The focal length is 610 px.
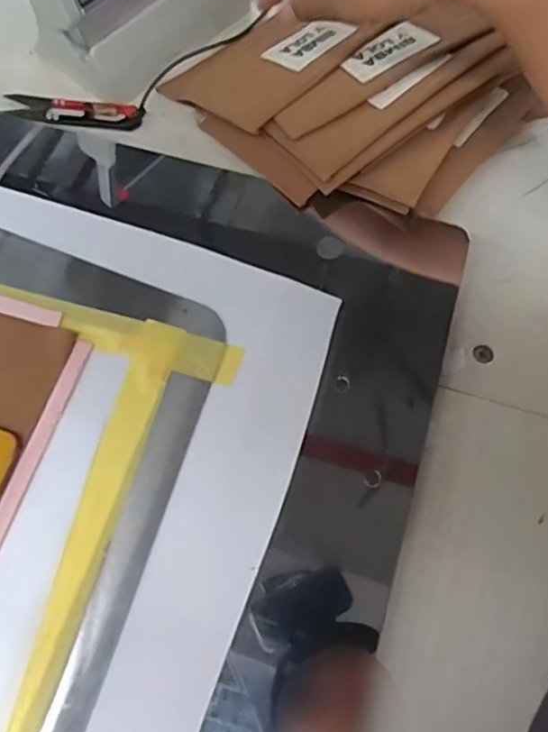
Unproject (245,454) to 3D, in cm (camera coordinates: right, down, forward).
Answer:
(-1.5, 4.8, 32.5)

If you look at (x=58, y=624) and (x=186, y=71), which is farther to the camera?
(x=186, y=71)

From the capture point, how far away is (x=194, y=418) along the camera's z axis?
0.332 metres

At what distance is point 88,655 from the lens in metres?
0.288

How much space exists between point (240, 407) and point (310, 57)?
0.828 feet

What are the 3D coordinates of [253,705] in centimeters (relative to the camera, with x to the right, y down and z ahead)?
(-0.9, 15.7, 28.0)

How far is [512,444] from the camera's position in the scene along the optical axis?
1.139 feet

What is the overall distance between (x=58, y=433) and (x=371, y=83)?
0.291 metres

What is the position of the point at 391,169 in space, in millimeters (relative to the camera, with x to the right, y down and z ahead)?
(74, -125, 387)

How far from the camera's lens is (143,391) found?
33.5 cm

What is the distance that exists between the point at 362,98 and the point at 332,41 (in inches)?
2.30

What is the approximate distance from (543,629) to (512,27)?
296 millimetres

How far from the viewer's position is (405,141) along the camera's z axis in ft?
1.283

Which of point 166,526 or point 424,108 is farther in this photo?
point 424,108

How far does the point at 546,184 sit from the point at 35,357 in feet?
1.116

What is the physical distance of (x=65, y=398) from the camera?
335mm

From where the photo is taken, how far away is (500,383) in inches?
14.30

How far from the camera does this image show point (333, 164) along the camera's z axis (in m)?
0.375

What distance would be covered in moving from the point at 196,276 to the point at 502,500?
216mm

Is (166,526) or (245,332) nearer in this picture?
(166,526)

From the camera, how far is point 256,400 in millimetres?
337

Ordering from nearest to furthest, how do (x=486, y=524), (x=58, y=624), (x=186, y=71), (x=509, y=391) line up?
(x=58, y=624)
(x=486, y=524)
(x=509, y=391)
(x=186, y=71)

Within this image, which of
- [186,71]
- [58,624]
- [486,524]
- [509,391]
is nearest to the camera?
[58,624]
